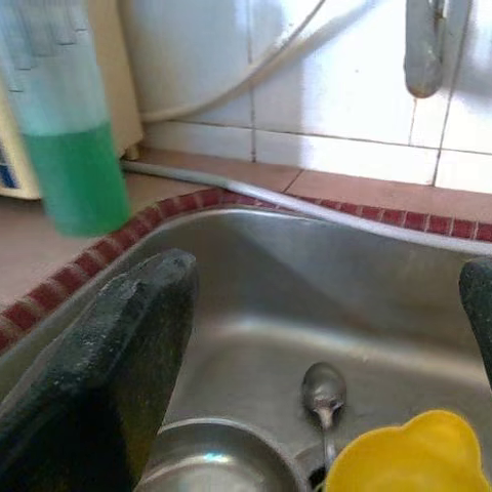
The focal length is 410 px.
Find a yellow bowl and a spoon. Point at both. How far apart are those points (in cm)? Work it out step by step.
Yellow bowl: pixel (428, 455), depth ≈ 27.7 cm
Spoon: pixel (324, 383), depth ≈ 37.2 cm
Difference across the image ≈ 6.6 cm
Depth difference = 37.2 − 27.7 = 9.5 cm
Total distance = √(difference across the image² + depth difference²) = √(6.6² + 9.5²) = 11.6 cm
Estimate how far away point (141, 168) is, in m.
0.415
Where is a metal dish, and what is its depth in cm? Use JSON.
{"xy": [198, 453], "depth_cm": 33.0}
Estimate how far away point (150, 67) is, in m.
0.430
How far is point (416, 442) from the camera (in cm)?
28.2
